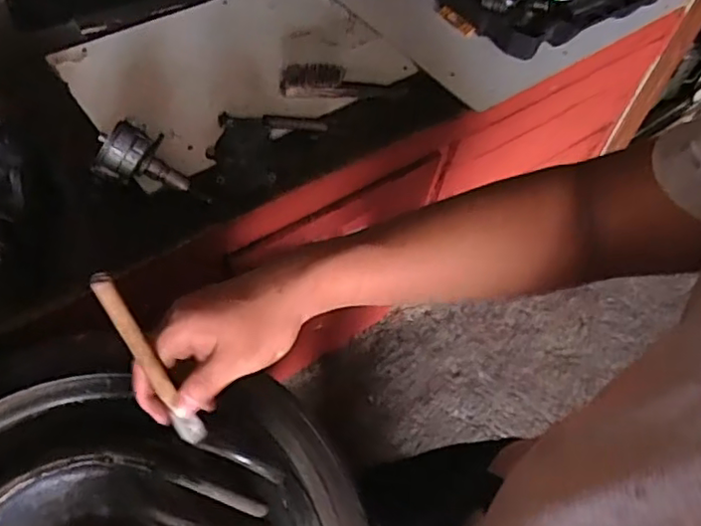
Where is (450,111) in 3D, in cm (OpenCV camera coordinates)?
(16.3, -25.8, 104.5)

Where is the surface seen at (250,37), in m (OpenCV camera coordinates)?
(-0.183, -0.404, 1.069)

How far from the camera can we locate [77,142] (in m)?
0.914

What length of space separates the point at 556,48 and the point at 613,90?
14.23 inches

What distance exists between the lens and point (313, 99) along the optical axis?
100.0 cm

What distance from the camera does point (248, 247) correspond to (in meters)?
0.928

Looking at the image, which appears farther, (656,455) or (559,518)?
(559,518)

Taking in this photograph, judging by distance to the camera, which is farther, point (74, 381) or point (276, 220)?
point (276, 220)

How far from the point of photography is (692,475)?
26.2 cm

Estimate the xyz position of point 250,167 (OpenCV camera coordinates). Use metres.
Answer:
(-0.151, -0.143, 0.893)

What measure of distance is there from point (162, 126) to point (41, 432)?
54.9 cm

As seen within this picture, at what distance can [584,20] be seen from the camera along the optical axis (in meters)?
1.103

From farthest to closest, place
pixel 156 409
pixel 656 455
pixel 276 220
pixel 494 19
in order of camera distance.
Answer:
pixel 494 19, pixel 276 220, pixel 156 409, pixel 656 455

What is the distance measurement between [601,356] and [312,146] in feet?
3.201

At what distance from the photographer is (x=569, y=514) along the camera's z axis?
32.8 centimetres

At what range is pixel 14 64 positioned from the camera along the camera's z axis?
36.95 inches

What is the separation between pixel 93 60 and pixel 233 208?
0.370m

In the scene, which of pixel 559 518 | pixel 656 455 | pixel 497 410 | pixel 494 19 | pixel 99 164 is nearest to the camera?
pixel 656 455

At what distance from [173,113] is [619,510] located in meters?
0.856

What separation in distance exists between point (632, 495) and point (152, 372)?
0.274 m

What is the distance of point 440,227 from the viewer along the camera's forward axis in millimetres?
432

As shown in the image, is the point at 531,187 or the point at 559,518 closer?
the point at 559,518

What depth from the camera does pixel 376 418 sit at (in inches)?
56.10
